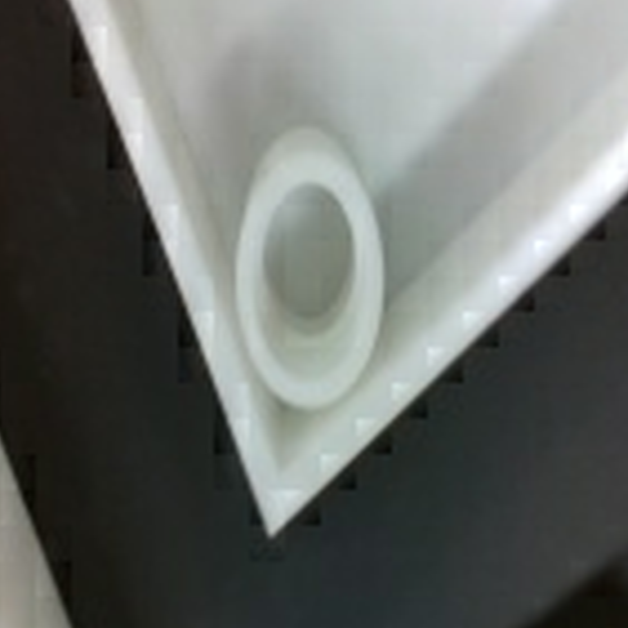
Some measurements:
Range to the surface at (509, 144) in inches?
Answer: 6.7
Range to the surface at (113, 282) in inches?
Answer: 7.1
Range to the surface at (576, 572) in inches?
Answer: 7.6
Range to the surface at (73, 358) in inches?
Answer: 7.1
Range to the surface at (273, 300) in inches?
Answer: 6.6
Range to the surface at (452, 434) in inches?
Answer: 7.4
